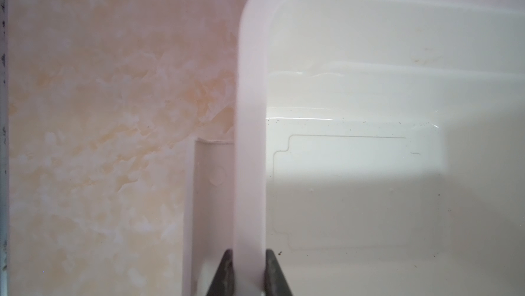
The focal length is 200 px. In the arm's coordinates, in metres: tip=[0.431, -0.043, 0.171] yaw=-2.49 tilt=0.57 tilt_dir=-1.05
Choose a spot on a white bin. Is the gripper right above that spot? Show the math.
White bin: at (387, 73)
Where the gripper would land: (245, 262)
Gap right in the image ≈ 0.117 m
Gap up in the image ≈ 0.111 m
Image right, in the arm's axes = (cos(yaw), sin(yaw)) = (cos(-2.49), sin(-2.49)) = (-0.795, -0.606)
Image up, in the arm's axes = (-sin(yaw), cos(yaw)) = (0.606, -0.795)
Move = gap right × image right + gap up × image up = 0.117 × (-0.795, -0.606) + 0.111 × (0.606, -0.795) = (-0.026, -0.159) m
Target = tip + move = (0.431, -0.043) + (-0.026, -0.159) = (0.405, -0.202) m
Length of the move = √((-0.026)² + (-0.159)²) = 0.161 m
Lined up (within 0.02 m)? 0.161 ≥ 0.02, so no
